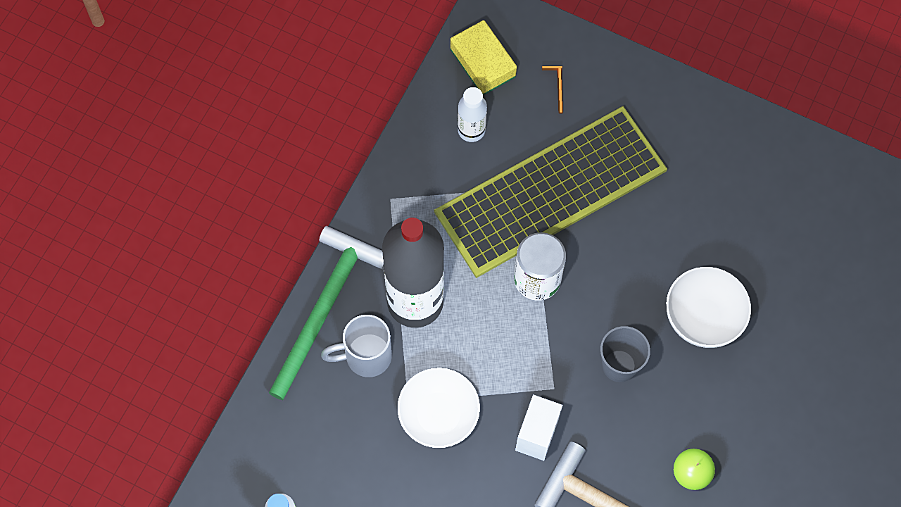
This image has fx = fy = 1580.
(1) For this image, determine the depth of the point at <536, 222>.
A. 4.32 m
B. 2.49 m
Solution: B
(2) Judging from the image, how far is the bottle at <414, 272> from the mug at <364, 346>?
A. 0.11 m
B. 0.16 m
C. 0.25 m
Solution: C
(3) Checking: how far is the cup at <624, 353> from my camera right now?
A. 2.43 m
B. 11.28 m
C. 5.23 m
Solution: A
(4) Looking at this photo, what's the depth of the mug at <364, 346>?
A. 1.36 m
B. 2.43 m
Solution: B
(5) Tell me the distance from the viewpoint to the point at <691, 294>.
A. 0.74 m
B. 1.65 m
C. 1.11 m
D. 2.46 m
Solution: D
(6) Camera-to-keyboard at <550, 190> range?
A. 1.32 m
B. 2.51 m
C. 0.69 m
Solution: B
